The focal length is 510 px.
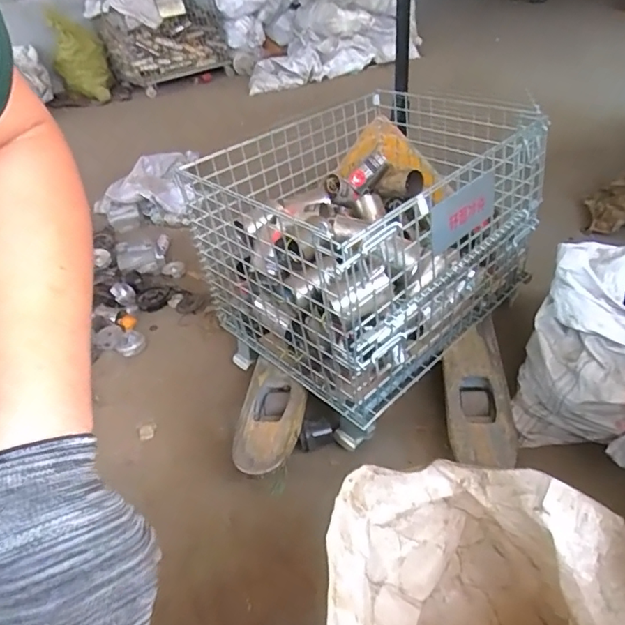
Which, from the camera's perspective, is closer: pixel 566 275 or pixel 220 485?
pixel 566 275

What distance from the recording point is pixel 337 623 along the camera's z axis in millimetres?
451

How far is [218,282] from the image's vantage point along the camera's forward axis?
1409mm

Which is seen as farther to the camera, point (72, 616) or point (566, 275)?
point (566, 275)

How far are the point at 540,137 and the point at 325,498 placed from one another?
3.321 feet

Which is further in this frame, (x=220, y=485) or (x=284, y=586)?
(x=220, y=485)

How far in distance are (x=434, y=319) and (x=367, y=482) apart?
69.5 cm

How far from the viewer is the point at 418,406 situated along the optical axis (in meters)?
1.324

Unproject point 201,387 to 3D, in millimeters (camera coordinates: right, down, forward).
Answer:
(-326, 219, 1549)

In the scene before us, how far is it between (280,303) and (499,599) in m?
0.745

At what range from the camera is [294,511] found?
3.984 feet

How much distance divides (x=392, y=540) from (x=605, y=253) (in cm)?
94.7

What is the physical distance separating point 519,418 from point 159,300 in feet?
4.223

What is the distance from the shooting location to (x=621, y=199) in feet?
5.664

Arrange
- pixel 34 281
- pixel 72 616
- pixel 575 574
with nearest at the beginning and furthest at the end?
1. pixel 72 616
2. pixel 34 281
3. pixel 575 574

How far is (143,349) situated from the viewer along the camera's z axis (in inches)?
67.06

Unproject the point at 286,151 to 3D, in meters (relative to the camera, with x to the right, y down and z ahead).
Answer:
(-0.074, -0.462, 1.446)

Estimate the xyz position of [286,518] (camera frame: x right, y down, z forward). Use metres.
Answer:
(-0.057, 0.470, 1.206)

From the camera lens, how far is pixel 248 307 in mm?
1364

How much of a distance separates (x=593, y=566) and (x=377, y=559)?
0.240 meters

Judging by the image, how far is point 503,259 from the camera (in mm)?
1378

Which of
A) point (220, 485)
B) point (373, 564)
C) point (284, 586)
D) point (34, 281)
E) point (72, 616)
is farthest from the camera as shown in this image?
point (220, 485)

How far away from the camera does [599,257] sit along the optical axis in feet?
3.967
